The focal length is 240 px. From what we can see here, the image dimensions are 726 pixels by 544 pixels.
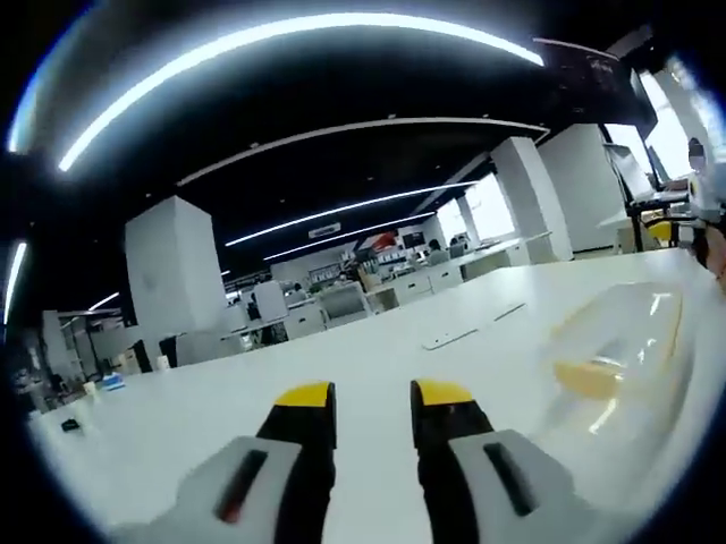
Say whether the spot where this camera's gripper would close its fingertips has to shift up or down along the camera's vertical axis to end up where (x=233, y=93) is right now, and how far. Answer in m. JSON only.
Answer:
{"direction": "up", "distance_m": 1.731}

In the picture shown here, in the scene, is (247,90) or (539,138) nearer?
(247,90)

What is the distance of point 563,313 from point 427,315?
1.541ft

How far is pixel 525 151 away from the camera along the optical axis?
133.65 inches

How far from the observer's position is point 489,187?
4.888m

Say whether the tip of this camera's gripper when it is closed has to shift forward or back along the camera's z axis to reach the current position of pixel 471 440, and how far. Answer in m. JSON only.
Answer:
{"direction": "back", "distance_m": 0.072}

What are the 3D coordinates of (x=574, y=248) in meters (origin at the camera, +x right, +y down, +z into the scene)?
(4.192, -0.460, 3.544)

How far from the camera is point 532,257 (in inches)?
149.13

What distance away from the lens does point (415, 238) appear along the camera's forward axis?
184.48 inches

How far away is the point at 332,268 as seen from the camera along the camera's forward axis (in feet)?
15.672

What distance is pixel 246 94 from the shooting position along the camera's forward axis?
1.612 m

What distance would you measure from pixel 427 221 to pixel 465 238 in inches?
36.28

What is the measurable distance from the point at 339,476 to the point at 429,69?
123.00 inches

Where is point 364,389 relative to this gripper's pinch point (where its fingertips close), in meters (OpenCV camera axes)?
(-0.006, 0.155, 0.258)

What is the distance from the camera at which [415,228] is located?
4993 mm

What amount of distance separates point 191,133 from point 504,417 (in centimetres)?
298.6

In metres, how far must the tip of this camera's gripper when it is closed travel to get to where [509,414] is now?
0.199

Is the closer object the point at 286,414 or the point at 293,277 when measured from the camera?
the point at 286,414

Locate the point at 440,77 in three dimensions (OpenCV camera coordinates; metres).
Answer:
(0.850, -2.311, 2.068)

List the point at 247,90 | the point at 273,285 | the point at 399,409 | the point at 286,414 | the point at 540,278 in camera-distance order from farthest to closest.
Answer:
1. the point at 273,285
2. the point at 247,90
3. the point at 540,278
4. the point at 399,409
5. the point at 286,414

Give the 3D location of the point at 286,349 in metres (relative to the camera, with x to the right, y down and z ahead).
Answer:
(-0.325, 0.307, 0.864)

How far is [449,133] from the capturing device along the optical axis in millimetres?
3259

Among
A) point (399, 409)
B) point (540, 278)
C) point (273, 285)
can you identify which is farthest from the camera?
point (273, 285)

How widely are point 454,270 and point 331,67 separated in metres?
2.550

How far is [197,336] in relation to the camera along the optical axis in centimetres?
137.1

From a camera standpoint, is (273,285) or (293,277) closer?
(273,285)

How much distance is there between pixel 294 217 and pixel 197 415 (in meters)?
4.420
